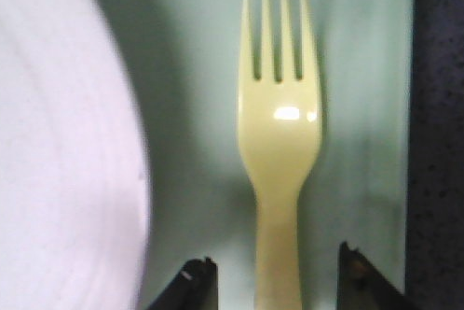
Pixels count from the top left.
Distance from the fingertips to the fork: 2 inches.
